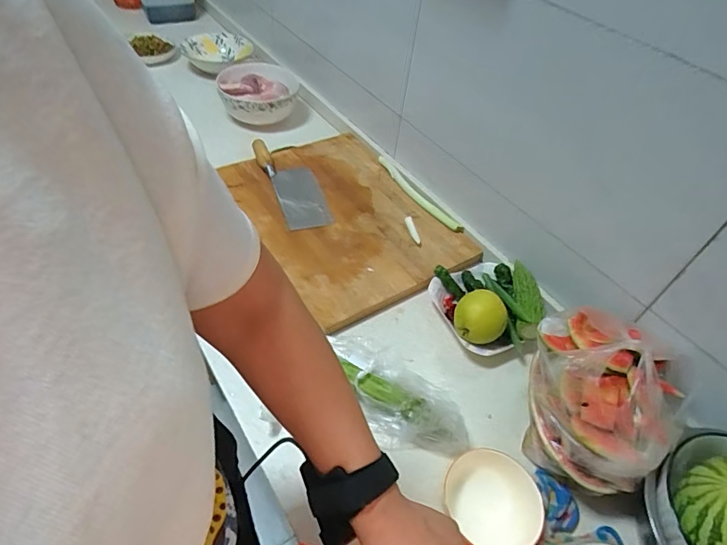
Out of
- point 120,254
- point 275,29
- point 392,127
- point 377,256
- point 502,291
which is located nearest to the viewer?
point 120,254

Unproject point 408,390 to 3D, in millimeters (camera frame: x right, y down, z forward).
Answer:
(63, 165, 630)

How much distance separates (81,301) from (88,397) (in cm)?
3.8

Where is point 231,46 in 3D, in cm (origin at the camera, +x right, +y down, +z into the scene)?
(-38.5, -65.8, 131.3)

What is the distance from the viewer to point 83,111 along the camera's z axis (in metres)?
0.180

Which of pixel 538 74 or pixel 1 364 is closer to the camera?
pixel 1 364

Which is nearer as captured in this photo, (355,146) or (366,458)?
(366,458)

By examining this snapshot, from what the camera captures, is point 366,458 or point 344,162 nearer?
point 366,458

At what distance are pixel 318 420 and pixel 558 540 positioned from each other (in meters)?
0.403

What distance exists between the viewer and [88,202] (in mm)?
184

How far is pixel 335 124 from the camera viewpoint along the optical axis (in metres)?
1.167

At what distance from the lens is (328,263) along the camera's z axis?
2.732 ft

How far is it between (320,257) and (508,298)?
13.37 inches

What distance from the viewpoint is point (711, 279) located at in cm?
56.7

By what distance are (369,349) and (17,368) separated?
537mm

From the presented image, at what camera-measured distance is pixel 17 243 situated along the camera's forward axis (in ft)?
0.532

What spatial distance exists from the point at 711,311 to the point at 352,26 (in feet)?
2.889

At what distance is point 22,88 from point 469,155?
4.584 ft

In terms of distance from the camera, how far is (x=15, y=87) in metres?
0.163

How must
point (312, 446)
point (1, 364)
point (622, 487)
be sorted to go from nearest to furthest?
point (1, 364)
point (312, 446)
point (622, 487)

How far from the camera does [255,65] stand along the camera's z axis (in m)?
1.157

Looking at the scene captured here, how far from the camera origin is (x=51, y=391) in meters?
0.170

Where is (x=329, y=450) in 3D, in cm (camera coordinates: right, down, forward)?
(-2.6, 13.9, 35.1)
